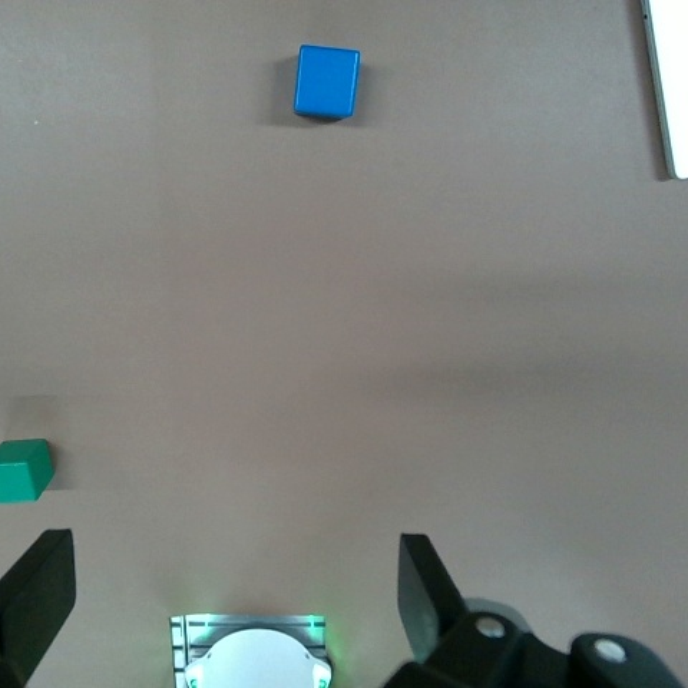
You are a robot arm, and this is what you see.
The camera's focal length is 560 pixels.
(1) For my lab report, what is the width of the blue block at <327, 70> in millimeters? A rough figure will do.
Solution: 48 mm
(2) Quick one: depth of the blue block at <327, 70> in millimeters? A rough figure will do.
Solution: 448 mm
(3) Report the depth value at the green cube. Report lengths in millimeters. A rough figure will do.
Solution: 567 mm
